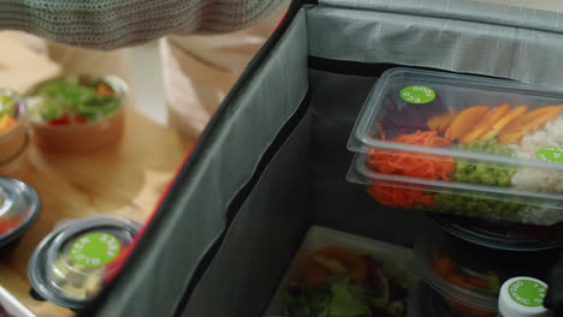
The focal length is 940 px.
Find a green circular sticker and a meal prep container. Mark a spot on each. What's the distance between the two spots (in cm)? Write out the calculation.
Green circular sticker: at (95, 249), depth: about 96.2 cm
Meal prep container: at (78, 258), depth: about 94.8 cm
Difference in the image plane: about 1.7 cm
Depth difference = 96.2 - 94.8 = 1.4 cm
Distance = sqrt(difference in the image plane^2 + depth difference^2) = sqrt(1.7^2 + 1.4^2) = 2.2 cm
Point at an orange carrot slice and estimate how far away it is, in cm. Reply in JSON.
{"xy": [486, 123], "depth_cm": 85.0}
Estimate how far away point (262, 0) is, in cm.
91.2
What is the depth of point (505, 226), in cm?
84.7
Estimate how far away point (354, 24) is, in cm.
90.4
